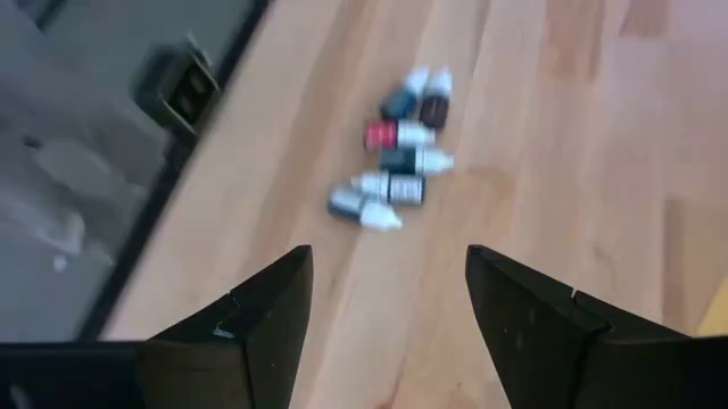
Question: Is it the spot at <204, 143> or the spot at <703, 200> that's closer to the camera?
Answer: the spot at <703, 200>

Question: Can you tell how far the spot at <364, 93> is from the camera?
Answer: 11.1 inches

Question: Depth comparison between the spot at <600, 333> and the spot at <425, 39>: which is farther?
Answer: the spot at <425, 39>

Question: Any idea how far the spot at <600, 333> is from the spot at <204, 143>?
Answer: 11.0 inches

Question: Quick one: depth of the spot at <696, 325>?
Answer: 7.8 inches

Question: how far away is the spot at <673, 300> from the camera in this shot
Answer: 8.1 inches

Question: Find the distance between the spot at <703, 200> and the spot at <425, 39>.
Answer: 8.5 inches

